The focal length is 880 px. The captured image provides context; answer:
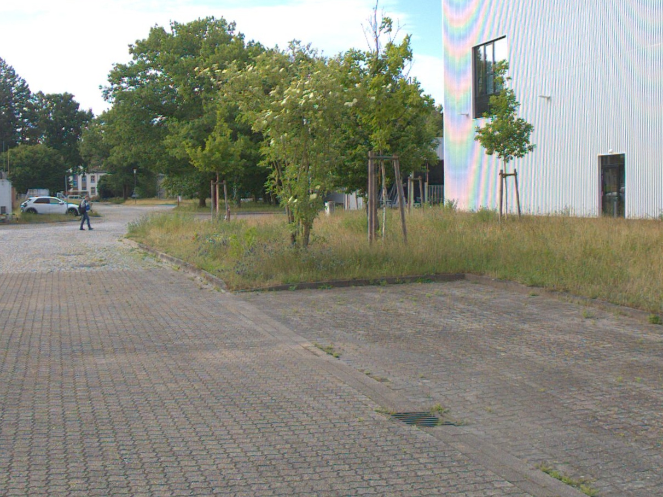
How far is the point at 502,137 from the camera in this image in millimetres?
31471

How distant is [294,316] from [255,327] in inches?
37.9

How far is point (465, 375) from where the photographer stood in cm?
828

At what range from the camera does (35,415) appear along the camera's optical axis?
263 inches

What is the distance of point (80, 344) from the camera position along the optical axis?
9.89 meters

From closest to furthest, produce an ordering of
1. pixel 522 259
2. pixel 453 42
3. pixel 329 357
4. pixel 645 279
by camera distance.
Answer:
pixel 329 357 < pixel 645 279 < pixel 522 259 < pixel 453 42

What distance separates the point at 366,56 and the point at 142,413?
39.5 ft

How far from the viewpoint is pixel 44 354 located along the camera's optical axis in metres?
9.38

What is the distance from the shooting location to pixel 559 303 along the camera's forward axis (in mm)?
12545

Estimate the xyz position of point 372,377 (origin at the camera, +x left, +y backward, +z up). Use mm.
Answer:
(-369, -8236, -1134)

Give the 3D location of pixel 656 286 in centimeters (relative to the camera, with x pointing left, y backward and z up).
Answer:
(-452, -1268, -50)

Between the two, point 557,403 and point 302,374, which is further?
point 302,374

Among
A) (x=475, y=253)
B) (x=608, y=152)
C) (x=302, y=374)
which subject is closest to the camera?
(x=302, y=374)

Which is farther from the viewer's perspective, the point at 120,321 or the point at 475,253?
the point at 475,253

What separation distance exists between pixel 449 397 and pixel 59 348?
15.0 ft

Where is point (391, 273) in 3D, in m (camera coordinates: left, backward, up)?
(-1.03, -15.48, -0.41)

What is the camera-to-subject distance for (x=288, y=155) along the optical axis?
1621 cm

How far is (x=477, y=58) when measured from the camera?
54.3 metres

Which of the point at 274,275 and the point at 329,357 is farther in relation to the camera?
the point at 274,275

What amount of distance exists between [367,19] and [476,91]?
38.4m

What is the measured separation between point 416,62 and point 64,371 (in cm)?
1123

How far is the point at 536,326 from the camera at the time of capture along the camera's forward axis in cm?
1086

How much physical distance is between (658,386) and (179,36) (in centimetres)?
7354
